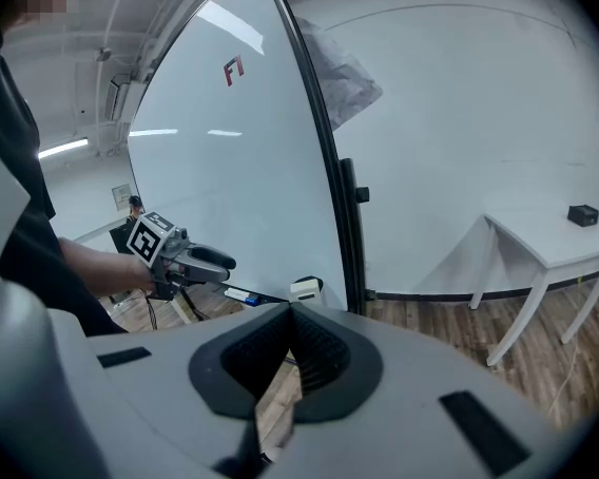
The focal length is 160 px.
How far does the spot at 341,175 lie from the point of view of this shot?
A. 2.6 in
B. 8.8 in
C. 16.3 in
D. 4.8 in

B. 8.8 in

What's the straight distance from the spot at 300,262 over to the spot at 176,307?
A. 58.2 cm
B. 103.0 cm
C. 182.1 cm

C. 182.1 cm

